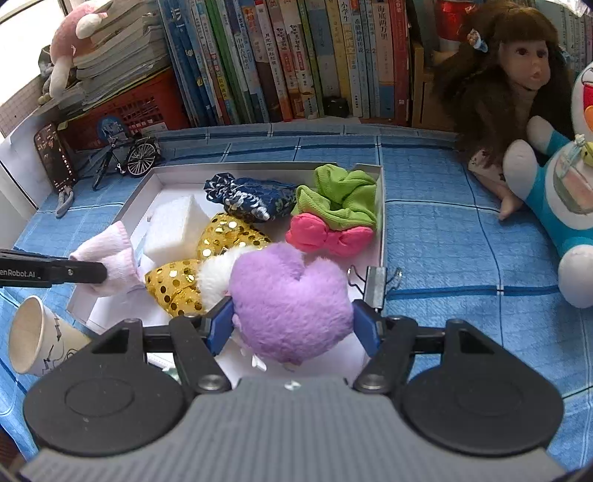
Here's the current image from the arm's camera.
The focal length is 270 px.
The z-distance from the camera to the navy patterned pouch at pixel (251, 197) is 24.3 centimeters.
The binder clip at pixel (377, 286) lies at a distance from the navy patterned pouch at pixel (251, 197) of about 13.2 centimeters.
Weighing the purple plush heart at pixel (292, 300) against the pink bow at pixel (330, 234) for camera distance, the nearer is the purple plush heart.
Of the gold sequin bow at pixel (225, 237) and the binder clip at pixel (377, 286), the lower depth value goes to the binder clip.
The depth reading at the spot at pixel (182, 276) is 21.0 centimeters.
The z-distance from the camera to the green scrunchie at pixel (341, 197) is 22.8 centimeters.
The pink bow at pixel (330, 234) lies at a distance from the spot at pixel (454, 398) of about 17.0 centimeters.
